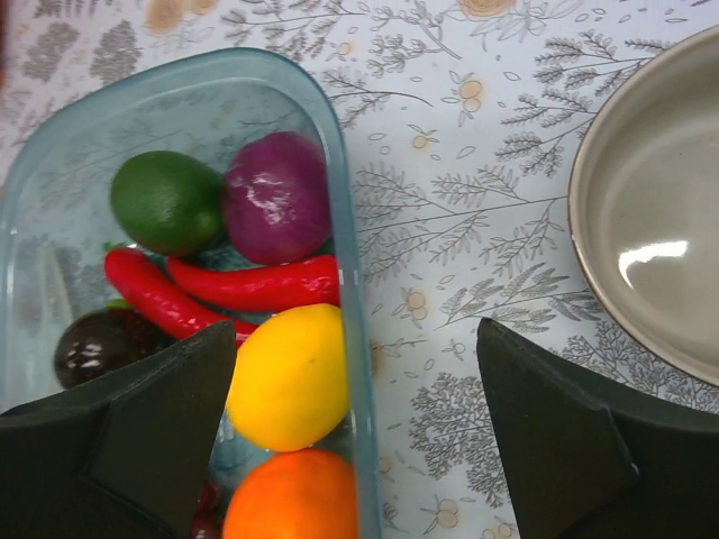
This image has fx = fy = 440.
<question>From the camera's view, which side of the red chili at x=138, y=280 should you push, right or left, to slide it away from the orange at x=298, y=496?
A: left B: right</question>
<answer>B: right</answer>
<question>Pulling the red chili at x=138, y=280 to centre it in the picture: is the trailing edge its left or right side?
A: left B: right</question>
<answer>A: left</answer>
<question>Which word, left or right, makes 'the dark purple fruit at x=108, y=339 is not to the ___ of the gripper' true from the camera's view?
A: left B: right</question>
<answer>B: right</answer>
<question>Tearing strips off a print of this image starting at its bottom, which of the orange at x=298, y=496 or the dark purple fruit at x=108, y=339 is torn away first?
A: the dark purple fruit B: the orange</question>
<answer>B: the orange</answer>
